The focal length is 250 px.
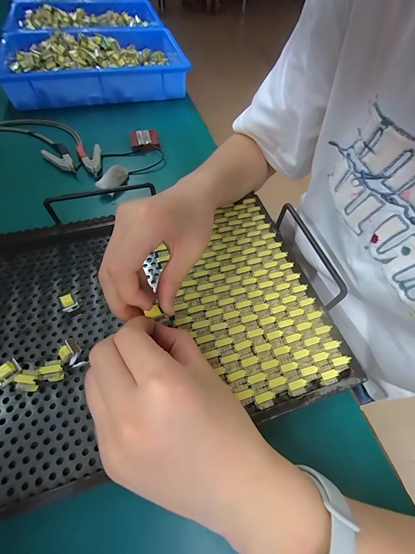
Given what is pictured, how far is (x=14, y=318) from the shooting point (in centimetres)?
26.3

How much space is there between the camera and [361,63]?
202 mm

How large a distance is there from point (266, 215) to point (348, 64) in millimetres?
166

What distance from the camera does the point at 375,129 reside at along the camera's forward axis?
20.7 cm

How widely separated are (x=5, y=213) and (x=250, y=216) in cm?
43.9

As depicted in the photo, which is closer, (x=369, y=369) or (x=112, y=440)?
(x=112, y=440)

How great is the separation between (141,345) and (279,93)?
1.005ft

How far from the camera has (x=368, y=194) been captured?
23.5cm

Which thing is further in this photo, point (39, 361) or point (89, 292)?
point (89, 292)

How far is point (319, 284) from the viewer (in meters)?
0.37

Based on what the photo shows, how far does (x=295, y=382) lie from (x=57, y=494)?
8.23 inches

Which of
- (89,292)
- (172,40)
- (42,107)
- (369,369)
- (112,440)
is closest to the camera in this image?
(112,440)

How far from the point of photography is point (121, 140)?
566mm

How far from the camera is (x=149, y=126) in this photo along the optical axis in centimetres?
58.5

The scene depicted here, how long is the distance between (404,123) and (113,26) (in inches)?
30.59

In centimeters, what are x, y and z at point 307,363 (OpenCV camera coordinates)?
(9.8, 8.4, 24.1)

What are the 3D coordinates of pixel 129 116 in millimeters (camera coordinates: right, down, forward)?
(-175, -358, 551)

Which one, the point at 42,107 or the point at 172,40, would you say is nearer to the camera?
the point at 42,107

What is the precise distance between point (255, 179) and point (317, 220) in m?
0.10

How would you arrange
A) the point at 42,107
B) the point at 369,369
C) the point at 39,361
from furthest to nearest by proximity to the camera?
the point at 42,107
the point at 369,369
the point at 39,361

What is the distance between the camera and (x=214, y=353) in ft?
0.79

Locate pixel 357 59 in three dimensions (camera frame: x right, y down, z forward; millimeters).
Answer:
(123, -179, 202)

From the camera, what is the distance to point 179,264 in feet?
0.67
